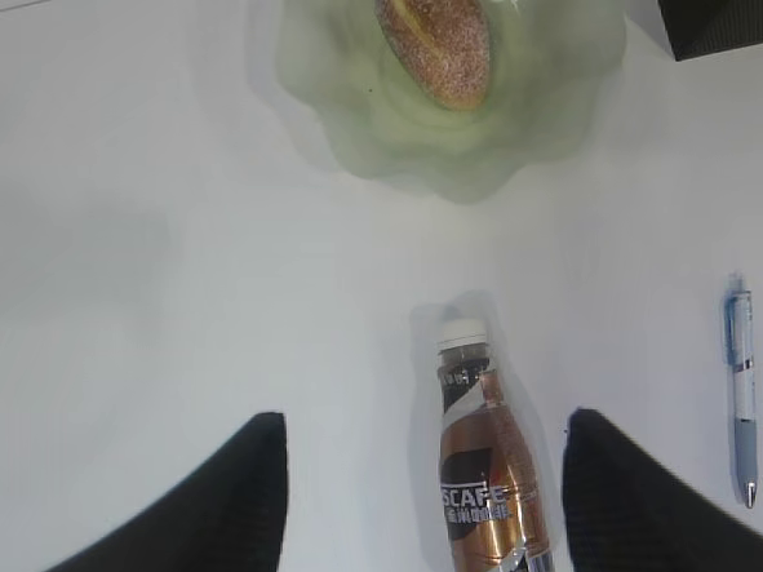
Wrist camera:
**Question:** What's the move from fingertips to the bottle @ x=495, y=517, per gripper axis?
**Answer:** 42 mm right, 174 mm down, 186 mm forward

**Question:** Quick one: is the pen @ x=739, y=306 leftward of the tool tip? Answer yes or no.
**Answer:** No

**Question:** How far ahead along the tool axis is the pen @ x=739, y=306 from the TCP?
**Answer:** 288 mm

